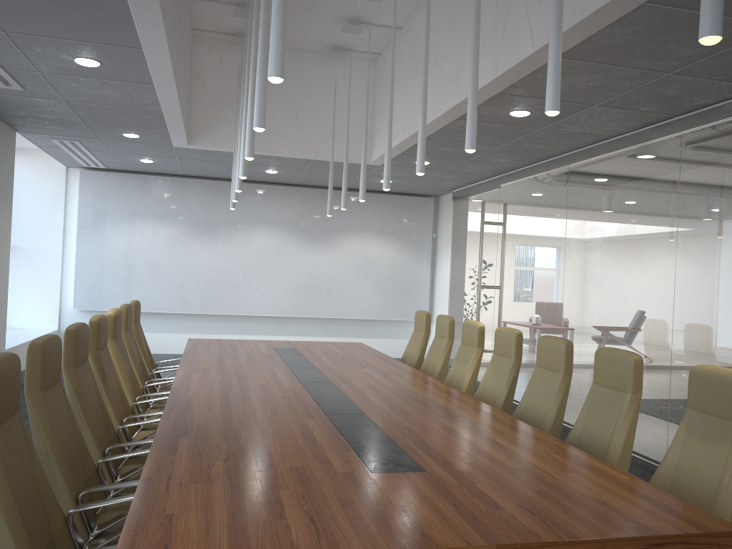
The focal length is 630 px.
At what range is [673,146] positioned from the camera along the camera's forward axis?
20.5 feet

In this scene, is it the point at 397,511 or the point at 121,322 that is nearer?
the point at 397,511

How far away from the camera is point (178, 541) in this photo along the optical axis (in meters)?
2.10

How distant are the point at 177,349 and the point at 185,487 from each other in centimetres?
960

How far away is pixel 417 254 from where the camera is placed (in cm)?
1266

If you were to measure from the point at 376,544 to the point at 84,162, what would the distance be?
1025cm

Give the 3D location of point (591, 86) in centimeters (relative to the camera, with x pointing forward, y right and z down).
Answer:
(535, 191, -159)

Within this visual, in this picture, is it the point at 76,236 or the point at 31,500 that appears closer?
the point at 31,500

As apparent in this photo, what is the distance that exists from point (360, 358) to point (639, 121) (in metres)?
3.80

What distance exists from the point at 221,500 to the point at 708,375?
2636 millimetres

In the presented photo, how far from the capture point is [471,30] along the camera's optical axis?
579 cm

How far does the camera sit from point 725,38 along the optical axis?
4217 millimetres

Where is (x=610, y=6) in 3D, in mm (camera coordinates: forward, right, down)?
(3805, 1465, -1607)

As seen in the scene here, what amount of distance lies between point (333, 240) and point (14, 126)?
5814 millimetres

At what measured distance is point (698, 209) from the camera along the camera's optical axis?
19.4 ft

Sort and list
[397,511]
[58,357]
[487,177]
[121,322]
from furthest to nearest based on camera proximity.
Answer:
1. [487,177]
2. [121,322]
3. [58,357]
4. [397,511]

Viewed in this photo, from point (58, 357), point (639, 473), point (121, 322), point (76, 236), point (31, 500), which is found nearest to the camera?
point (31, 500)

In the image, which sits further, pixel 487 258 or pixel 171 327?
pixel 171 327

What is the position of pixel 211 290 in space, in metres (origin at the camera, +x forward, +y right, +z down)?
(11.72, -2.86, 0.30)

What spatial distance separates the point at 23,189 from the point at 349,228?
19.2ft

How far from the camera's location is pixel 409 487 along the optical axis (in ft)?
9.04

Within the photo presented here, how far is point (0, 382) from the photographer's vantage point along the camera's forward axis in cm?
249

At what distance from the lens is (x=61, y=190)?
36.9ft
